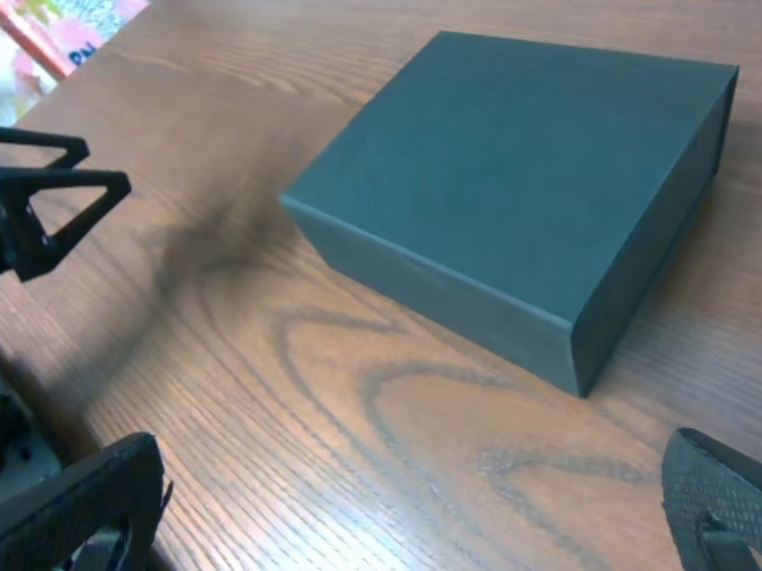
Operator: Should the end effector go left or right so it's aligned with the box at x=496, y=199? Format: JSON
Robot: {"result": "right"}
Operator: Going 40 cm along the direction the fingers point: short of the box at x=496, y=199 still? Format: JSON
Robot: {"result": false}
